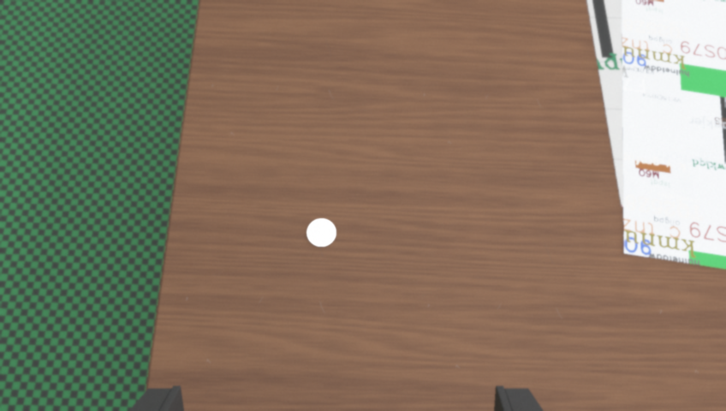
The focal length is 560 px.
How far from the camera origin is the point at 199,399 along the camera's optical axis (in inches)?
14.42

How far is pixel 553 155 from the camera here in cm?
43.8

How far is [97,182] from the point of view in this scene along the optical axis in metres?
1.087

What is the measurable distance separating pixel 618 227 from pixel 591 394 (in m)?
0.125

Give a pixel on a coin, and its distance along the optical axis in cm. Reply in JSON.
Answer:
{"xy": [321, 233], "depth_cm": 40.5}

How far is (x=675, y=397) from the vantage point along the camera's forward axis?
38.3 centimetres

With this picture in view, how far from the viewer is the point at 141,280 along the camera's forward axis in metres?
1.031

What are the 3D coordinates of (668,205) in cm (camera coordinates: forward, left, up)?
(42.8, -23.4, 0.0)

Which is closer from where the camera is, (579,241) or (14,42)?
(579,241)

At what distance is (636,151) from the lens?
0.442m

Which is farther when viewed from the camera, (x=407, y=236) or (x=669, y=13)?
(x=669, y=13)

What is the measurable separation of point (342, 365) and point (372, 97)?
20.7 centimetres

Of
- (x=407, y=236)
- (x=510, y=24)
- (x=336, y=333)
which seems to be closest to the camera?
(x=336, y=333)

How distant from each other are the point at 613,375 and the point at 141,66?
1096 millimetres

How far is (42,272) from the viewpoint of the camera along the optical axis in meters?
1.026

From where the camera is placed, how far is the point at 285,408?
367 mm

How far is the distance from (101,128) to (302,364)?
0.931 m

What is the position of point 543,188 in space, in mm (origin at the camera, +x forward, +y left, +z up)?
(428, -138, 13)
